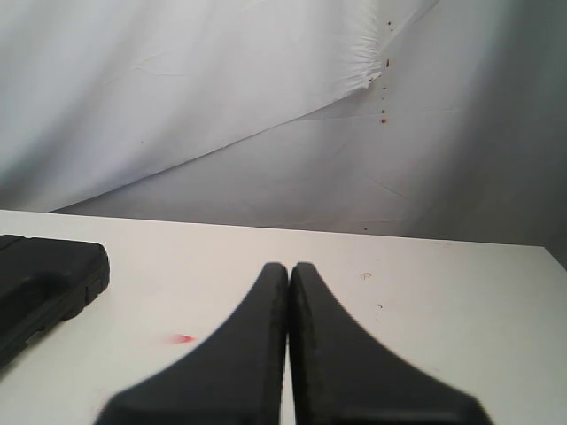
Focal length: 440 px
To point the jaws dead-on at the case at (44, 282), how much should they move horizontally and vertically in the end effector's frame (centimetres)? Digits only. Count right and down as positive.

[-25.3, 18.0]

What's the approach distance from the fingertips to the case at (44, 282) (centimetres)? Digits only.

31.2

